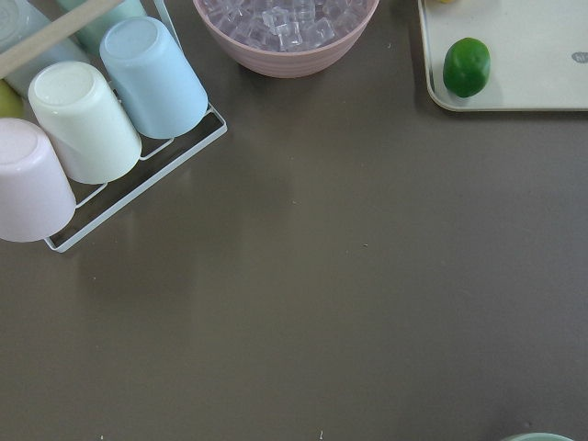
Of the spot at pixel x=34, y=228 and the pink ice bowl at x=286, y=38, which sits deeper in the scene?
the pink ice bowl at x=286, y=38
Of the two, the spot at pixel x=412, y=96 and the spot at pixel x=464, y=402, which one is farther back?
the spot at pixel x=412, y=96
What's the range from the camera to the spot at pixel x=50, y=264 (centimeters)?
44.9 centimeters
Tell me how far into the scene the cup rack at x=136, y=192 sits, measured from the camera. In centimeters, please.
46.7 centimeters
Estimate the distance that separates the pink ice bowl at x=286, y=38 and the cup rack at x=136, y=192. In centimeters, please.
23.0 centimeters
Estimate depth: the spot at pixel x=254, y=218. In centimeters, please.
46.6 centimeters
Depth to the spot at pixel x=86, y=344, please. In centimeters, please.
42.9 centimeters
